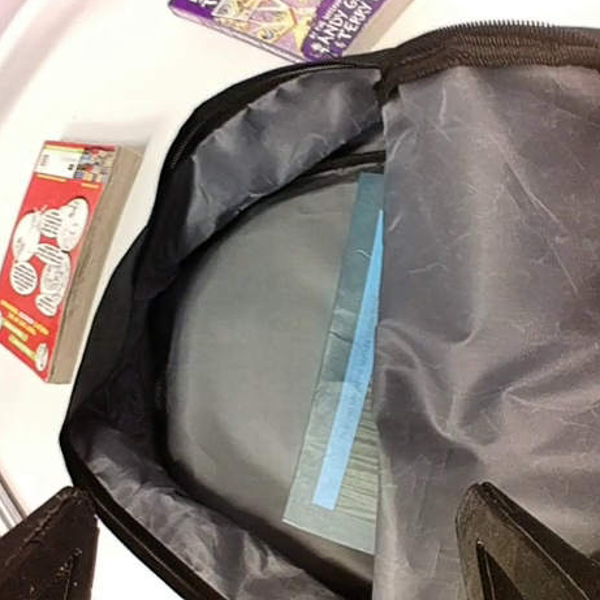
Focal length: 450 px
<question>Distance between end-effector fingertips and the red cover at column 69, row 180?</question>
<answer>35 cm</answer>
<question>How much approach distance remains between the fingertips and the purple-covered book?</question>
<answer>28 cm</answer>
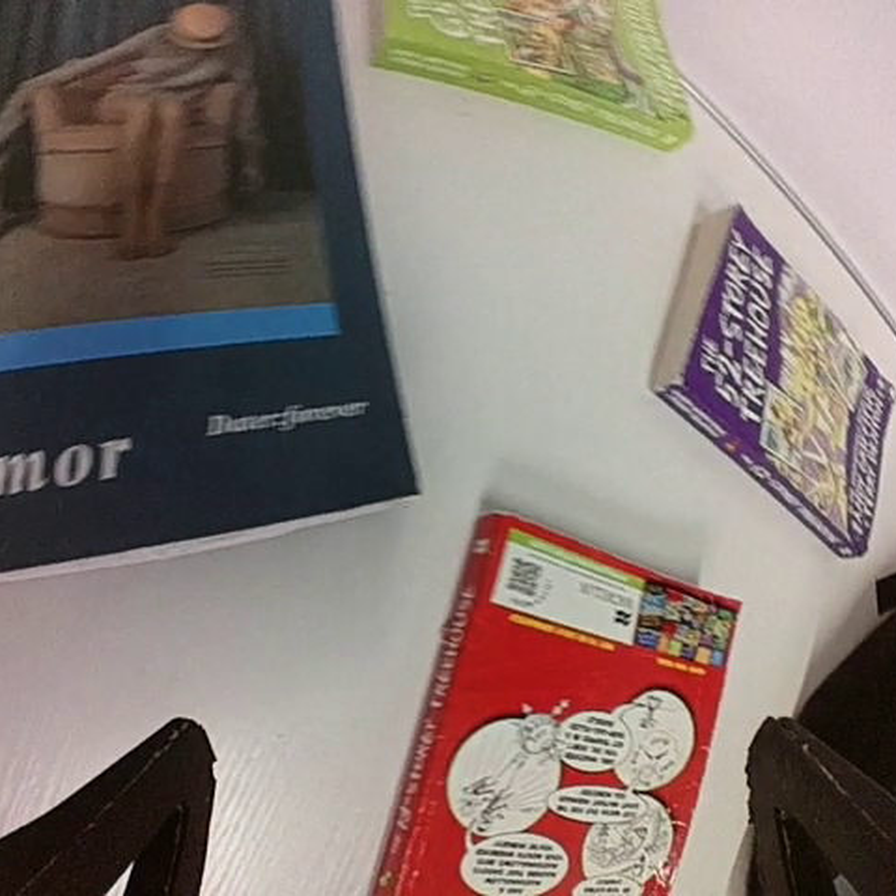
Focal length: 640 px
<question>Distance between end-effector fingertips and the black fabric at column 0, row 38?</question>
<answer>25 cm</answer>
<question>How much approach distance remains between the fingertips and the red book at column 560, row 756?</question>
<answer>8 cm</answer>
